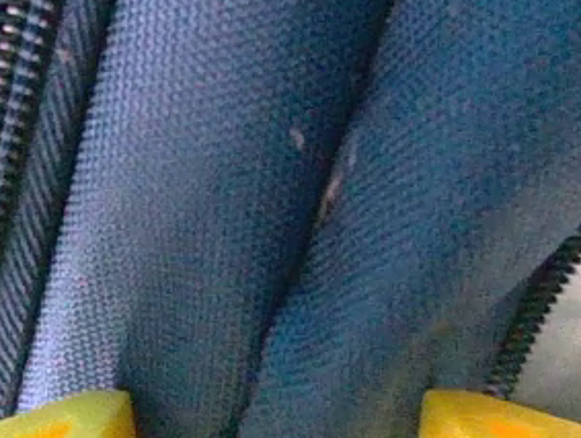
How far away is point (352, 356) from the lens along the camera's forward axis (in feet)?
0.270

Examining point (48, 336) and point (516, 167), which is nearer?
point (516, 167)

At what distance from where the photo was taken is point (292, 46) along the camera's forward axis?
7.3cm

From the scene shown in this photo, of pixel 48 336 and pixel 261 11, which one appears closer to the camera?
pixel 261 11

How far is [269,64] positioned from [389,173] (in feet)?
0.050

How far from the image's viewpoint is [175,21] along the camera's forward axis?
0.245 feet

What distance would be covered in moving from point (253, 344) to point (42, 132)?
0.032 m

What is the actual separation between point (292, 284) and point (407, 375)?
1.5 centimetres

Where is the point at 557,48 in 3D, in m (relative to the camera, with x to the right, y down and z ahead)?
(0.023, -0.014, 0.068)

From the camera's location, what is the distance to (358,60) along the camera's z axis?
75 mm

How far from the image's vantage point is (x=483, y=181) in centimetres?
7.4

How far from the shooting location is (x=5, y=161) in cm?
8.6

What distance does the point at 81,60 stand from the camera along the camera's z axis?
8.2 centimetres

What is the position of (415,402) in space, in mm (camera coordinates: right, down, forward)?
(14, 20, 92)

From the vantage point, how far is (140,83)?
0.258 feet

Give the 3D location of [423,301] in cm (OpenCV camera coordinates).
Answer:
(1.3, 0.8, 8.0)

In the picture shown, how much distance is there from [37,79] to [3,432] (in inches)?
1.40

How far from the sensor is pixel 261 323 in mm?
87

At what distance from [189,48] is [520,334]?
50 mm

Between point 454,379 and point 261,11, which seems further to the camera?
point 454,379
